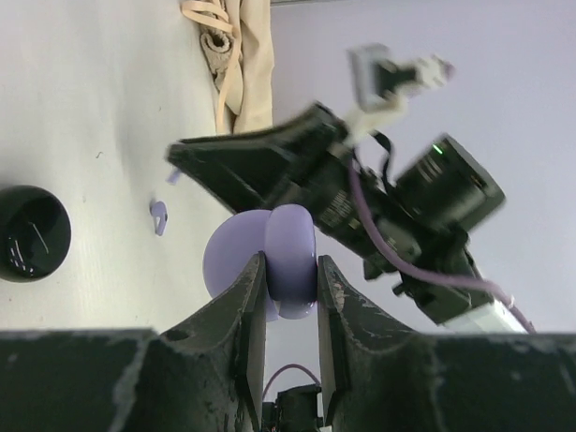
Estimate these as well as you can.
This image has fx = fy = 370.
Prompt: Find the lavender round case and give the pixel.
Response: (290, 241)

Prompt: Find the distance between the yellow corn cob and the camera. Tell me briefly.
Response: I don't see the yellow corn cob anywhere in the frame.

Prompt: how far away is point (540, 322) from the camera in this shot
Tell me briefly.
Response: Looking through the camera, point (540, 322) is about 782 millimetres away.

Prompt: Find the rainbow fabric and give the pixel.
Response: I can't see the rainbow fabric here.

